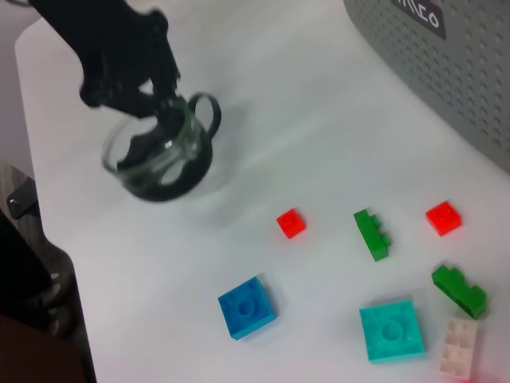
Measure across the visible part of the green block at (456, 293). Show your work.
Physical span ≈ 1.2 cm
Endpoints: (451, 299), (466, 283)
Span in pixels = √((466 − 451)² + (299 − 283)²) = 22 px
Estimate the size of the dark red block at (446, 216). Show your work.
Physical span ≈ 1.7 cm
Endpoints: (432, 225), (456, 211)
Span in pixels = √((456 − 432)² + (225 − 211)²) = 28 px
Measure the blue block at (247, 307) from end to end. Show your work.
Physical span ≈ 3.2 cm
Endpoints: (225, 319), (267, 297)
Span in pixels = √((267 − 225)² + (319 − 297)²) = 47 px
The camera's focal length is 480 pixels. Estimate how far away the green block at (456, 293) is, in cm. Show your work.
Depth = focal length × physical span ÷ span in pixels = 480 × 1.2 ÷ 22 = 26.2 cm
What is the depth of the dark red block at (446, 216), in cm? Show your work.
Depth = focal length × physical span ÷ span in pixels = 480 × 1.7 ÷ 28 = 29.1 cm
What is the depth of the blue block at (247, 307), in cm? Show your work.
Depth = focal length × physical span ÷ span in pixels = 480 × 3.2 ÷ 47 = 32.7 cm
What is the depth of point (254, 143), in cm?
41.6
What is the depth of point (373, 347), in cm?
28.4
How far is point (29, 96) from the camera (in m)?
0.606
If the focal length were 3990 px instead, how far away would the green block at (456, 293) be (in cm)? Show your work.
Depth = focal length × physical span ÷ span in pixels = 3990 × 1.2 ÷ 22 = 217.6 cm
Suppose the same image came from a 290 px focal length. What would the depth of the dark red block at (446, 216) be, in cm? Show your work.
Depth = focal length × physical span ÷ span in pixels = 290 × 1.7 ÷ 28 = 17.6 cm
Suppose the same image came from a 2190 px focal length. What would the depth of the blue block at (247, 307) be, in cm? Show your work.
Depth = focal length × physical span ÷ span in pixels = 2190 × 3.2 ÷ 47 = 149.1 cm
